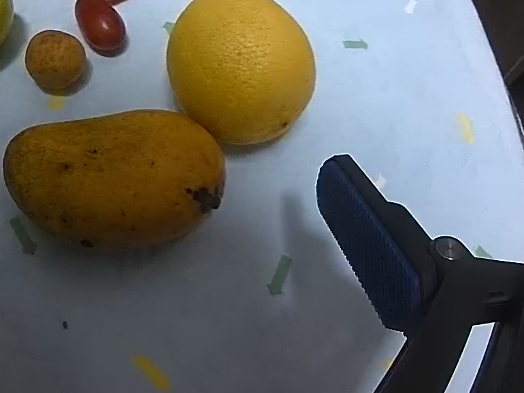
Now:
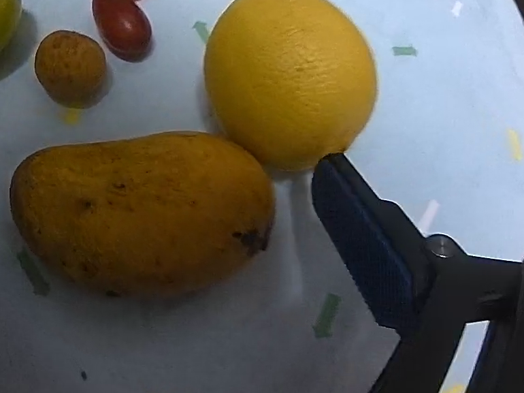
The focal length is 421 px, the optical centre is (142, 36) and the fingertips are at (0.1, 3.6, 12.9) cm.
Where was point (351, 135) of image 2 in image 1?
[292, 112]
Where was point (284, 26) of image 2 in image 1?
[227, 19]
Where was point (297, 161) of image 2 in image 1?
[241, 133]
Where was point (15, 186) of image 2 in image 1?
[8, 158]
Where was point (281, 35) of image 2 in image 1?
[224, 27]
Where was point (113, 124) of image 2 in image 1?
[91, 108]
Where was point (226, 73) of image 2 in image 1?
[183, 60]
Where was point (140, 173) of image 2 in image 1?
[109, 140]
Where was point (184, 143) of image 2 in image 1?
[146, 117]
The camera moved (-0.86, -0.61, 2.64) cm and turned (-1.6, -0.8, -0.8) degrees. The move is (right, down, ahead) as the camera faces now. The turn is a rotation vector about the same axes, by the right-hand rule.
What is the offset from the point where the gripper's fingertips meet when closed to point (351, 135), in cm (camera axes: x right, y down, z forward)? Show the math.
Same point in image 1: (292, 112)
Lens distortion: too large to triangulate
Depth by eye ≈ 11.0 cm
Right of the camera ≈ 6.1 cm
Down from the camera ≈ 2.9 cm
From the fingertips = (right, down, depth) - fingertips = (6.1, 2.9, 11.0) - (0.1, 3.6, 12.9) = (6.0, -0.7, -1.9) cm
Between the fingers? no
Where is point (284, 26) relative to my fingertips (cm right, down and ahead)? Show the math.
Same point in image 1: (227, 19)
Lens distortion: too large to triangulate
Depth by eye ≈ 11.1 cm
Right of the camera ≈ 3.9 cm
Down from the camera ≈ -0.3 cm
From the fingertips = (right, down, depth) - fingertips = (3.9, -0.3, 11.1) - (0.1, 3.6, 12.9) = (3.8, -3.9, -1.8) cm
Between the fingers? no
